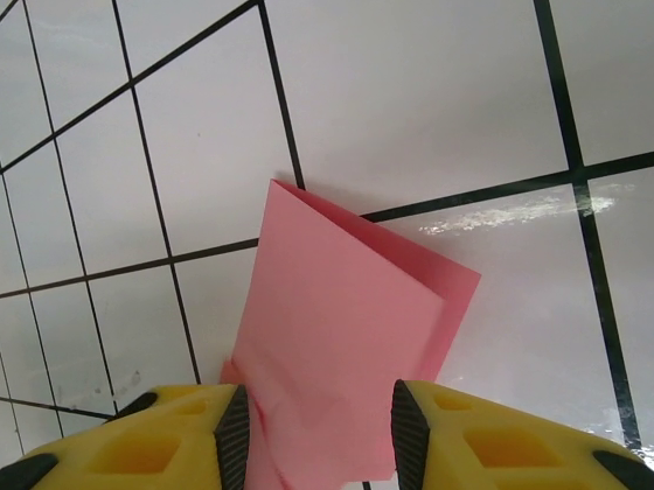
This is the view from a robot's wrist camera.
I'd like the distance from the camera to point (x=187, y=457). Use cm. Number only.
6
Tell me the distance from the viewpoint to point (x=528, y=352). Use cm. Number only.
15
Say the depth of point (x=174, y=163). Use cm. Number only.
24
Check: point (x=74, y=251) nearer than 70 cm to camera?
Yes.
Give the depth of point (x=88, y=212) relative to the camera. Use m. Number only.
0.30
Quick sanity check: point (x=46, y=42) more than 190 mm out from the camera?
Yes.
